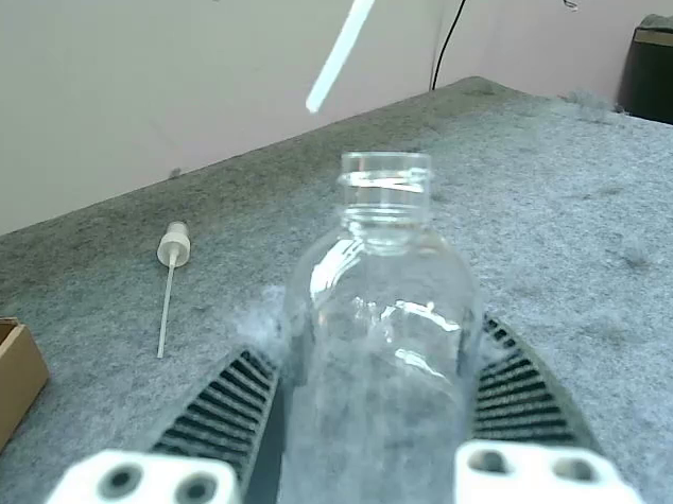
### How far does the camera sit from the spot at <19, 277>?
0.363 metres.

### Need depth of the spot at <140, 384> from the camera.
0.272 metres.

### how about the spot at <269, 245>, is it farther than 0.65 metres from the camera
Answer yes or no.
No.

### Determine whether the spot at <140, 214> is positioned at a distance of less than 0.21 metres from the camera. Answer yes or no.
No.

